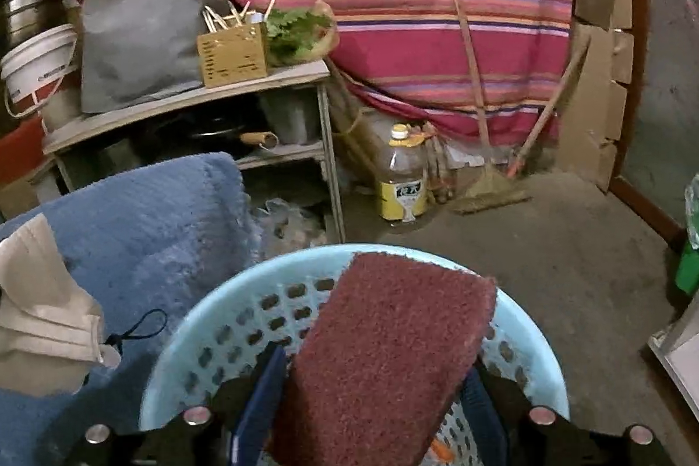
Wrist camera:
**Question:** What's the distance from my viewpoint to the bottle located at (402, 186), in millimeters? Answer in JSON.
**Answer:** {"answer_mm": 1039}

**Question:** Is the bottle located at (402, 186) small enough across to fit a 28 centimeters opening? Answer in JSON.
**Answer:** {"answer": true}

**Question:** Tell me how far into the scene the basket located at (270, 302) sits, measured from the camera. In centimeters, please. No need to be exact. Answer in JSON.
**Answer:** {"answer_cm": 27}

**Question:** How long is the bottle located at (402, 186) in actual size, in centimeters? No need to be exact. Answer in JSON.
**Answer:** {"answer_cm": 30}

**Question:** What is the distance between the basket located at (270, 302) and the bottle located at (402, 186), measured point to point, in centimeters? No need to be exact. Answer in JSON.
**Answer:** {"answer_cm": 82}

